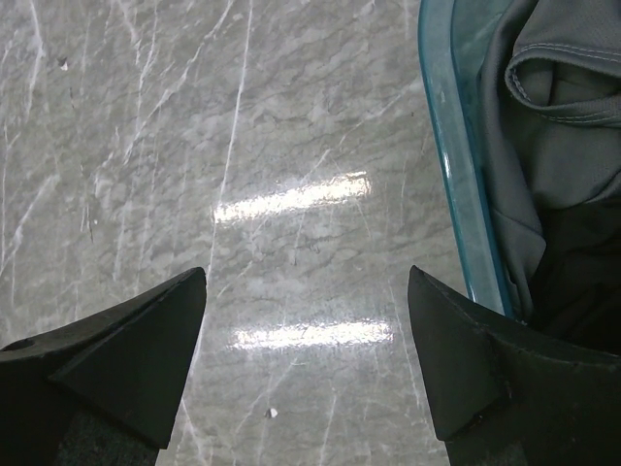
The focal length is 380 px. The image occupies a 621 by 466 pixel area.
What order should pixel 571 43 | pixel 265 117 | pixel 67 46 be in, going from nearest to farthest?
pixel 571 43
pixel 265 117
pixel 67 46

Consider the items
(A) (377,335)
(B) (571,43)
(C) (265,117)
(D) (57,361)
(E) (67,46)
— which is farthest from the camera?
(E) (67,46)

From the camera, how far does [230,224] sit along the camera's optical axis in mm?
309

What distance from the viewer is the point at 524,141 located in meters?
0.18

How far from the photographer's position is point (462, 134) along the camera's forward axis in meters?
0.17

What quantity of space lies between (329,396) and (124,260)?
0.733 ft

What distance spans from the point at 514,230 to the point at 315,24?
0.20 meters

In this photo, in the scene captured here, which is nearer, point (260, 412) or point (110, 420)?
point (110, 420)

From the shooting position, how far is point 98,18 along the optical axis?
0.35 metres

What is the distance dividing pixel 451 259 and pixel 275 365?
157 millimetres

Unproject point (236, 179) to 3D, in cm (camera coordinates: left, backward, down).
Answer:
(6.5, -30.5, -4.2)

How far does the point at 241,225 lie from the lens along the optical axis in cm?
30.5

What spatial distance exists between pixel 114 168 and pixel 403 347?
0.30 meters

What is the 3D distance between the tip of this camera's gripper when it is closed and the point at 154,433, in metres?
0.07

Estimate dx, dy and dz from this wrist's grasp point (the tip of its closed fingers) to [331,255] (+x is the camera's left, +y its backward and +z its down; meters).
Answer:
(-0.015, -0.128, -0.001)

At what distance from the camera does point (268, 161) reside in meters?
0.29

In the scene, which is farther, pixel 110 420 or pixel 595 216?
pixel 595 216

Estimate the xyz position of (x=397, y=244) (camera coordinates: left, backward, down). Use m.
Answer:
(-0.054, -0.259, 0.009)

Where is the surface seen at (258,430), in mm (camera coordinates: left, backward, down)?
(48, -306, 161)

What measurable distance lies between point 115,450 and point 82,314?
0.35 meters

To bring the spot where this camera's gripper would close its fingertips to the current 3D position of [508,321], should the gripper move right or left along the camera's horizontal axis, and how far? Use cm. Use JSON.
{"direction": "right", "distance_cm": 5.2}

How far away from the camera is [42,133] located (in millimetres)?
391

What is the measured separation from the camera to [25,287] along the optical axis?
41.1 cm

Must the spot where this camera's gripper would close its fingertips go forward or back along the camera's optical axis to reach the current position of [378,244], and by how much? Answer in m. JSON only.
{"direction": "forward", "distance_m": 0.115}

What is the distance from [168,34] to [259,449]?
1.169 ft

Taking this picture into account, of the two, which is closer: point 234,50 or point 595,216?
point 595,216

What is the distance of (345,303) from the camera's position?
0.27m
